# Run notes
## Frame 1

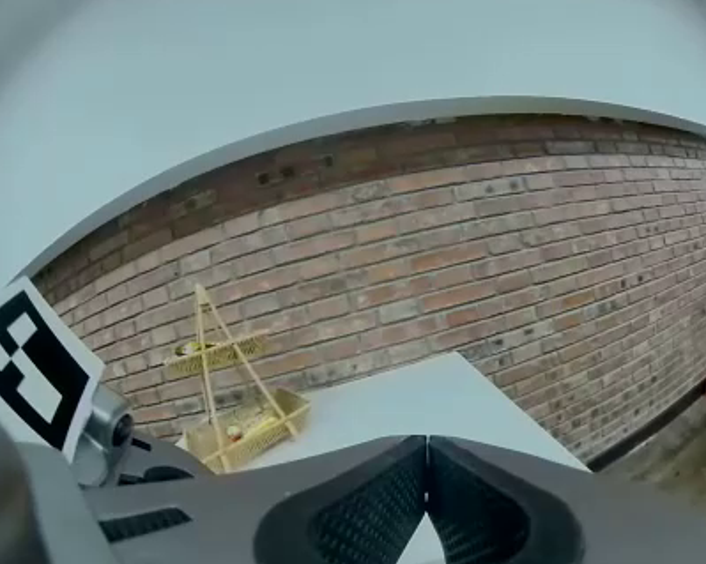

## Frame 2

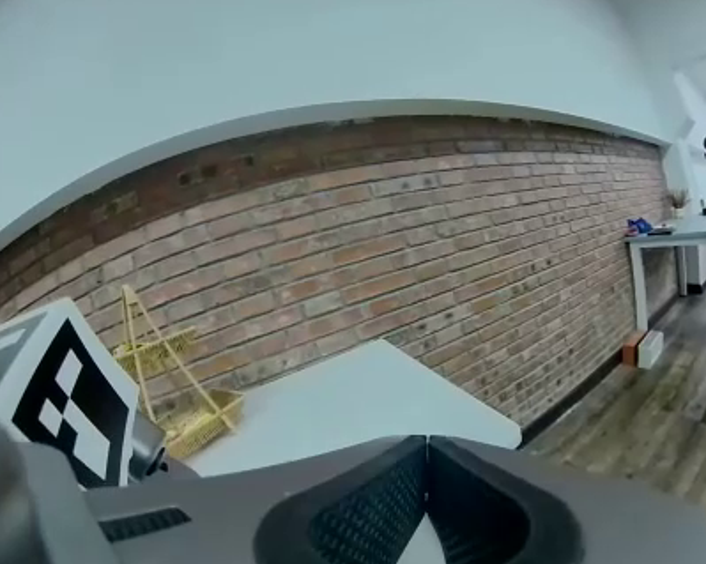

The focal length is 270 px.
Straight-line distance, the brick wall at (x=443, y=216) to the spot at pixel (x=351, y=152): 14.5 inches.
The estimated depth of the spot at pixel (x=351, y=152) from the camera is 32.8 inches.
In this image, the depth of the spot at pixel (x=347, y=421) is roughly 16.1 inches.
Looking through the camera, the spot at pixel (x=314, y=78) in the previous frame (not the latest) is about 25.5 inches away.
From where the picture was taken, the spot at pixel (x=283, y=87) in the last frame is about 26.5 inches away.
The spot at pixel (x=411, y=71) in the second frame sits 28.9 inches from the camera.
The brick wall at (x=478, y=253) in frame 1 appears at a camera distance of 28.4 inches.
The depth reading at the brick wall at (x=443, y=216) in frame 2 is 34.7 inches.
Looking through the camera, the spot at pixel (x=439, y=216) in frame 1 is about 29.0 inches away.
